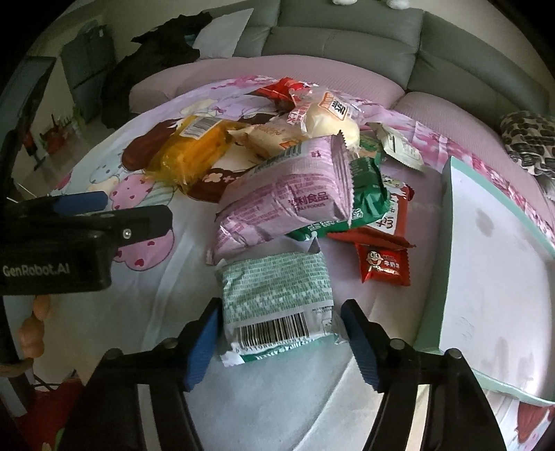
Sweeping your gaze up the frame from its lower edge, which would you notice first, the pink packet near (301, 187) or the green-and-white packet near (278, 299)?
the green-and-white packet
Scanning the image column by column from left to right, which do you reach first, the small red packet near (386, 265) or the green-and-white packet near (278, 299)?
the green-and-white packet
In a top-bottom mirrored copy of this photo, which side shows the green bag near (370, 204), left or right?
right
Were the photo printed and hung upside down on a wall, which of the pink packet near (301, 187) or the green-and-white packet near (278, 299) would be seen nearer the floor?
the pink packet
